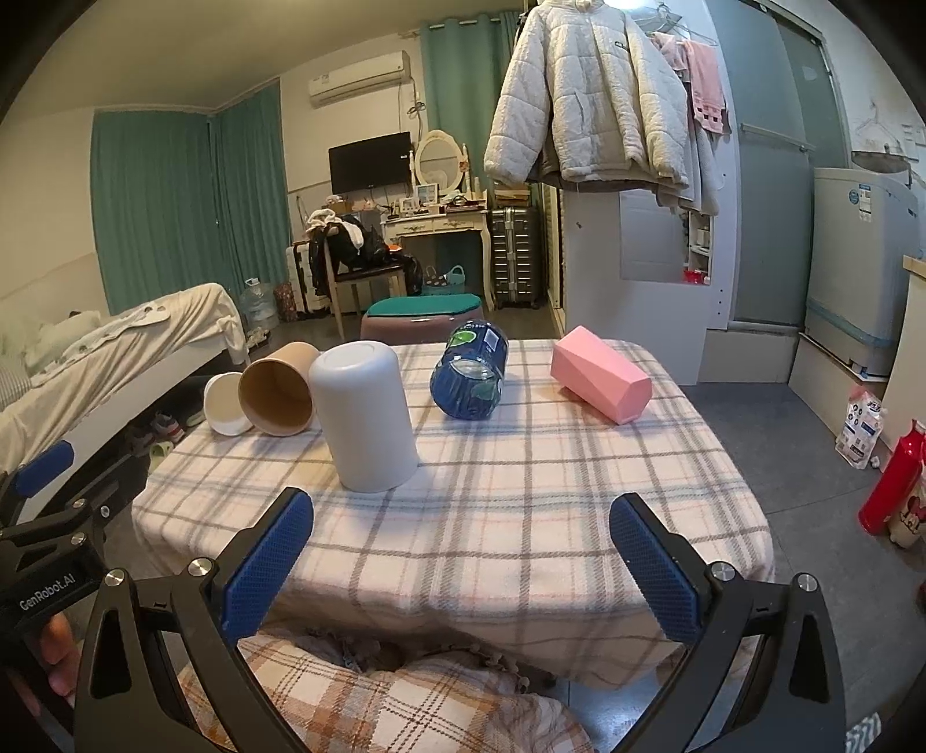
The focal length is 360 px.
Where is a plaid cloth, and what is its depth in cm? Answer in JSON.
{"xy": [521, 493], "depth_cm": 25.0}
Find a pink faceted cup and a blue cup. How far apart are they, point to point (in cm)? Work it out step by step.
Pink faceted cup: pixel (602, 383), depth ≈ 30.5 cm
Blue cup: pixel (472, 377), depth ≈ 31.9 cm
Offset across the image ≈ 11.8 cm
Depth offset = 31.9 - 30.5 = 1.4 cm
Total distance = √(offset across the image² + depth offset²) = √(11.8² + 1.4²) = 11.9 cm
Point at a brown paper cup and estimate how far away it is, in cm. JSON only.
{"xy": [278, 386], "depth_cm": 38.8}
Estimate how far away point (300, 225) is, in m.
2.804
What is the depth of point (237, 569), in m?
0.062
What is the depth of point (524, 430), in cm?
32.1
